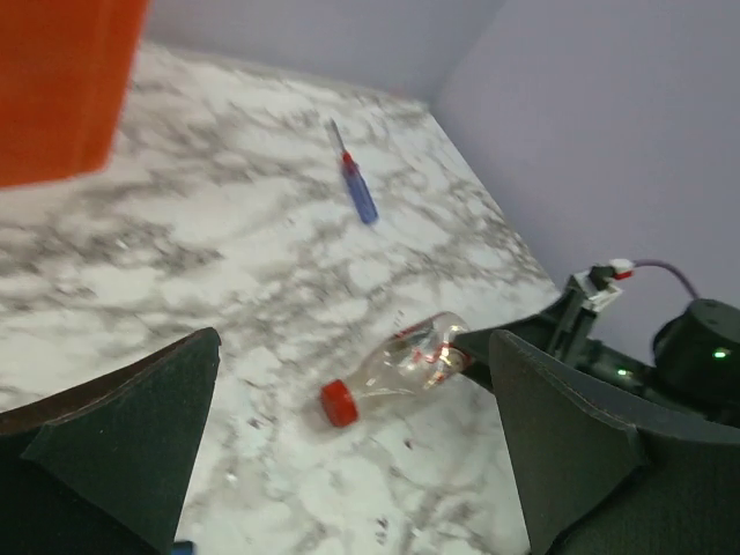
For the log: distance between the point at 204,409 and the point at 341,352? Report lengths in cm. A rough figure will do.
32 centimetres
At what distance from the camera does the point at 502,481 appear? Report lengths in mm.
469 millimetres
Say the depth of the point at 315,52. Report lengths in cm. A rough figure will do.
73 centimetres
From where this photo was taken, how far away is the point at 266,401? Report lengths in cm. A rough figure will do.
39 centimetres
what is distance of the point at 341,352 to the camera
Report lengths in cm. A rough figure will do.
46 centimetres
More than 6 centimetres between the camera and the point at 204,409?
yes
